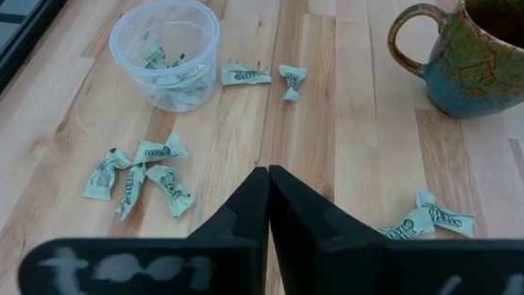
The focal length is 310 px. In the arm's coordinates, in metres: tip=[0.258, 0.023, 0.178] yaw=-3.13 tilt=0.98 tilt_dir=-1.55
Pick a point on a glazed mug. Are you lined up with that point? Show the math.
Glazed mug: pixel (483, 72)
Going straight down, the gripper lands at: (259, 278)
Error right in the picture ≈ 0.194 m
Error up in the picture ≈ 0.143 m
Picture right, in the arm's axes = (cos(yaw), sin(yaw)) = (cos(-3.13), sin(-3.13)) = (-1.000, -0.012)
Picture up, in the arm's axes = (-sin(yaw), cos(yaw)) = (0.012, -1.000)
Move = error right × picture right + error up × picture up = 0.194 × (-1.000, -0.012) + 0.143 × (0.012, -1.000) = (-0.192, -0.145) m
Target = tip + move = (0.258, 0.023) + (-0.192, -0.145) = (0.066, -0.122) m
Length of the move = √((-0.192)² + (-0.145)²) = 0.241 m
Lined up (within 0.02 m)? 0.241 ≥ 0.02, so no
